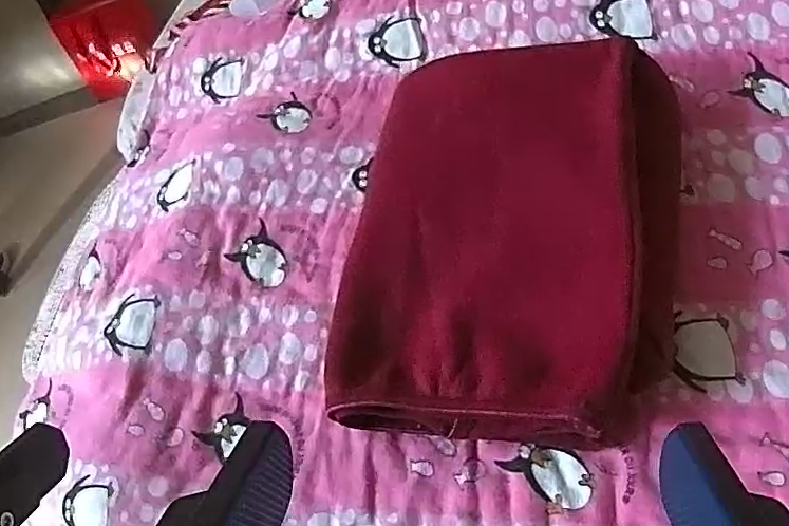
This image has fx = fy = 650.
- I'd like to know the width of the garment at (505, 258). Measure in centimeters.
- 19.6 cm
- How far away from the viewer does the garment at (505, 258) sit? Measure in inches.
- 14.8 in
